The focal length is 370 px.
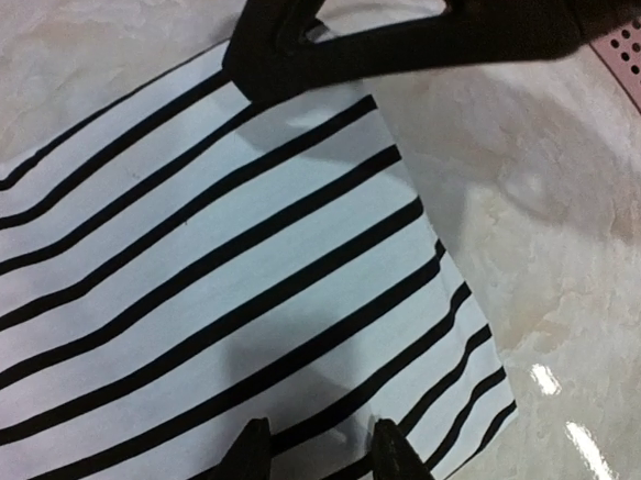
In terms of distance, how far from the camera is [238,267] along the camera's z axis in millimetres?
124

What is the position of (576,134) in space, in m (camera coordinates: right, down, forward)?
(0.175, -0.072, 0.208)

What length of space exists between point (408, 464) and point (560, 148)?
0.213 metres

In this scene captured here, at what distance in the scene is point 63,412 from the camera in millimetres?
99

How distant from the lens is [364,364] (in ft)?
0.384

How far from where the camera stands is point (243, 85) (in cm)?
9.1

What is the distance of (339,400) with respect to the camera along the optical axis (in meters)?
0.114

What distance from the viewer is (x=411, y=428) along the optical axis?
11.4cm

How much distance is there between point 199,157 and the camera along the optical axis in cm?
12.9

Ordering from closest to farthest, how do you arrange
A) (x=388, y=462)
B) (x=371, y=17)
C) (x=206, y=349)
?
1. (x=388, y=462)
2. (x=206, y=349)
3. (x=371, y=17)

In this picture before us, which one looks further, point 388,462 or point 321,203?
point 321,203

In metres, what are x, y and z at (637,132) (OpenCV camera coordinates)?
(0.275, -0.095, 0.236)

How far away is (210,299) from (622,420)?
0.791 ft

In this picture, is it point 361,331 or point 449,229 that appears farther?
point 449,229

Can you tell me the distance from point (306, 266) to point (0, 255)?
12.1cm

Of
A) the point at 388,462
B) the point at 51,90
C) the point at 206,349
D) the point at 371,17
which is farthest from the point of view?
the point at 371,17

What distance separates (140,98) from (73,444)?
0.428 feet

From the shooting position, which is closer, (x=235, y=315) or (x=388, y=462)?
(x=388, y=462)

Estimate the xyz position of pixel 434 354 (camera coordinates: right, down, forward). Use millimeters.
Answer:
(40, 40, 124)

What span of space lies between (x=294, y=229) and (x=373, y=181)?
0.033 m

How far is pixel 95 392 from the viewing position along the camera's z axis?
0.106m

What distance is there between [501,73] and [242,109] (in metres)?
0.174

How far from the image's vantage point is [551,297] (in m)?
0.166
